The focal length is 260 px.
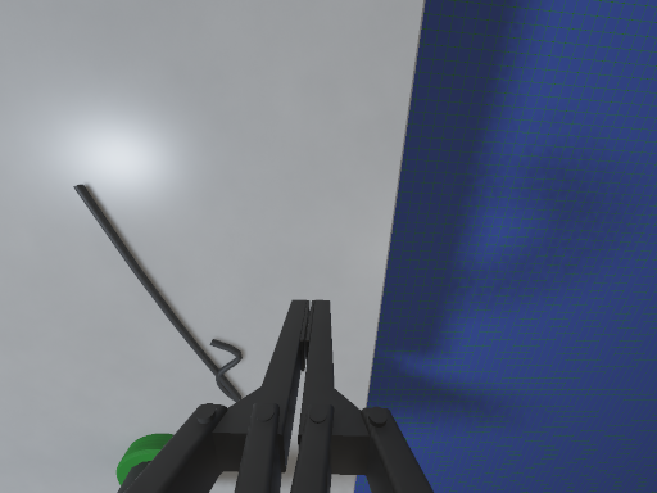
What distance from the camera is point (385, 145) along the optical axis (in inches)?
8.24

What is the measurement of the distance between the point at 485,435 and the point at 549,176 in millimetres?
1166

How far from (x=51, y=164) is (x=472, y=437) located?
64.81 inches

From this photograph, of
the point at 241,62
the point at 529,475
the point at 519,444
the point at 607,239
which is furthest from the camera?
the point at 529,475

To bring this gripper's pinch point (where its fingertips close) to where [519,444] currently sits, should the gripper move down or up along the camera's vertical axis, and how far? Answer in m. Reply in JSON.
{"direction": "down", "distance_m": 0.913}

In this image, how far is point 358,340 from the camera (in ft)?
0.889

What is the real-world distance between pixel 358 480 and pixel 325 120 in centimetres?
164.9

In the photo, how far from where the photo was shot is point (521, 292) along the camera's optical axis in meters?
0.974

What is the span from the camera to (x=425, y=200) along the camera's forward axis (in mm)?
840

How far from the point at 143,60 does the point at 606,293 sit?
1.461 metres

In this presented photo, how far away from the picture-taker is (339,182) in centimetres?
21.7

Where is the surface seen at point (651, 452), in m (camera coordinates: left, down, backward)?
(-1.629, 1.039, -1.334)

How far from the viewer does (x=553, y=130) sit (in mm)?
790

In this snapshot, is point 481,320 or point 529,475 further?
point 529,475

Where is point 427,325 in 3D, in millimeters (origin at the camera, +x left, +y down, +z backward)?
(-377, 299, -1001)

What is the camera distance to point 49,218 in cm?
21.4

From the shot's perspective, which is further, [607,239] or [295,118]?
[607,239]

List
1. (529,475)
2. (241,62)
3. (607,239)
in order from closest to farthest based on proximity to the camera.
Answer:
(241,62), (607,239), (529,475)

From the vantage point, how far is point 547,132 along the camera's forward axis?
0.791 meters

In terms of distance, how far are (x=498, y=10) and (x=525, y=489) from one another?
209.1 centimetres

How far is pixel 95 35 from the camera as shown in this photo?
17.6 centimetres

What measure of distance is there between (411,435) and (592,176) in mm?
1230

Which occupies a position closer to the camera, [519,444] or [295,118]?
[295,118]

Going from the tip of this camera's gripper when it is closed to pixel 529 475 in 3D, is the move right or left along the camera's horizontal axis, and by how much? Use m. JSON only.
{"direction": "right", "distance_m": 1.029}

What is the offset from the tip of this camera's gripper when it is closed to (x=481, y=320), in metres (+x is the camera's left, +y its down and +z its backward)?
(-0.592, 0.249, -0.881)

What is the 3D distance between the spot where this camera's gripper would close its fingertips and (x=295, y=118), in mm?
149

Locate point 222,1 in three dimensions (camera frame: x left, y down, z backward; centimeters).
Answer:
(7.0, -16.1, -17.4)
